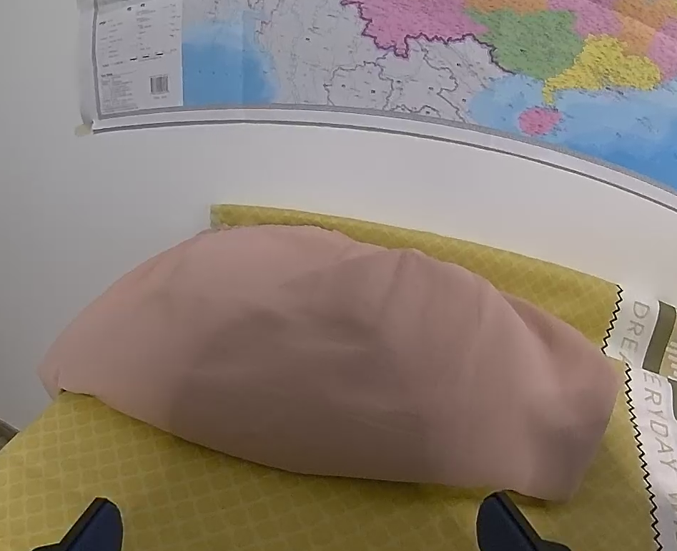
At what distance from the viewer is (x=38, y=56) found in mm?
453

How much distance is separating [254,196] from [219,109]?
10.5 cm

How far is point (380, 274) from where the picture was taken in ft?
0.831

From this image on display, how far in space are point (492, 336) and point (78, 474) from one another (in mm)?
243

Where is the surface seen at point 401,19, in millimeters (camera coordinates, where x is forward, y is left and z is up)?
(354, -61, 237)

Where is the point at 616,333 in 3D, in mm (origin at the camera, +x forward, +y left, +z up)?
(374, -276, -42)

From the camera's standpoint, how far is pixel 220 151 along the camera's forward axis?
0.462m

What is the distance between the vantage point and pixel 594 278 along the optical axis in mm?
381

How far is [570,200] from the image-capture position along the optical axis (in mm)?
367

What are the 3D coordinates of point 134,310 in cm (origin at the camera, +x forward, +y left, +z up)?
(24.4, 12.1, -1.7)

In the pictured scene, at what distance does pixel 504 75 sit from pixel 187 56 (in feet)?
1.039

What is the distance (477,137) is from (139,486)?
1.236ft

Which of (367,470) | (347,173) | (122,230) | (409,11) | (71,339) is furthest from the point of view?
(122,230)

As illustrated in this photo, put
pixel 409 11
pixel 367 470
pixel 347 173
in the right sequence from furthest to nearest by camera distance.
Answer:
pixel 347 173
pixel 409 11
pixel 367 470

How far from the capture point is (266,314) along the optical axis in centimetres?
23.5

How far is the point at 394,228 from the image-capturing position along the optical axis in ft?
1.414

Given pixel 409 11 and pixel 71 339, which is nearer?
pixel 71 339

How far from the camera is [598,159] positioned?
1.123 ft

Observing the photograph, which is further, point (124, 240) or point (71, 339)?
point (124, 240)

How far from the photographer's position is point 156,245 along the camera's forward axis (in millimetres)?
533

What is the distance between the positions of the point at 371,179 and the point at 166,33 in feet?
0.921

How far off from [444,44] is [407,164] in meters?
0.123

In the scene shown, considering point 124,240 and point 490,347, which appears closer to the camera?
point 490,347
